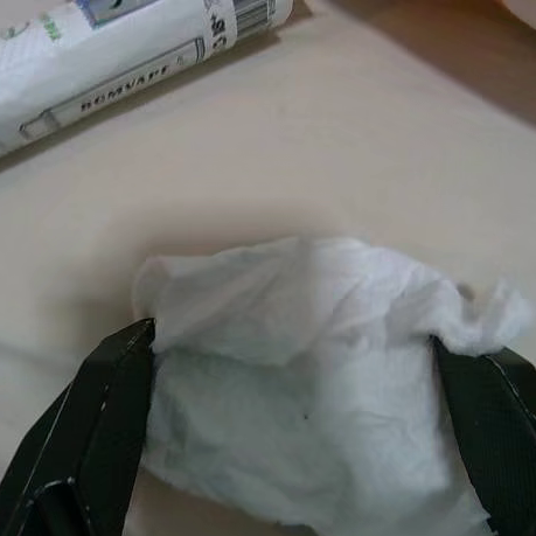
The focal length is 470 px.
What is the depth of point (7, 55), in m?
0.100
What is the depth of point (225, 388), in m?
0.090
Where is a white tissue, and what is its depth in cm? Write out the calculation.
Position in the image: (298, 411)
Opposite edges: (289, 523), (344, 240)
Size in the image = sqrt((344 - 289)^2 + (523 - 240)^2) = 288 px
Actual size: about 5.2 cm
Distance from the camera = focal length * actual size / size in the image = 470 * 5.2 / 288 = 8.5 cm
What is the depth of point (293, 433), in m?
0.086
